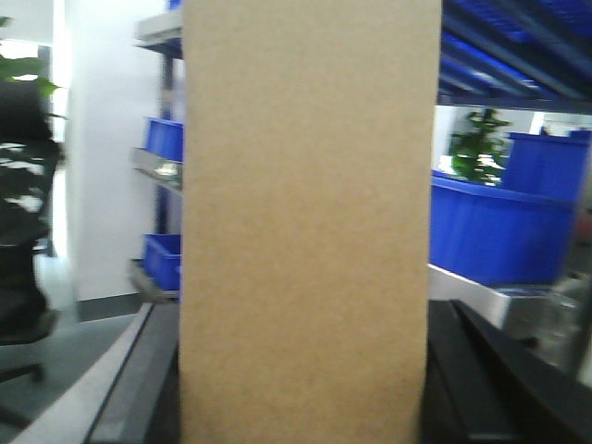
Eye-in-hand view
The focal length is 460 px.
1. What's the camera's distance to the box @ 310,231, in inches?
about 3 inches
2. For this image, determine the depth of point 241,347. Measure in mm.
about 85 millimetres
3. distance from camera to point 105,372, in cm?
about 8 centimetres
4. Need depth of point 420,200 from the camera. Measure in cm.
about 9 centimetres
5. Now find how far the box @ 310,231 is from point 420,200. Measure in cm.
about 2 centimetres
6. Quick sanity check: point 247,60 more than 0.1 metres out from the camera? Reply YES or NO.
NO
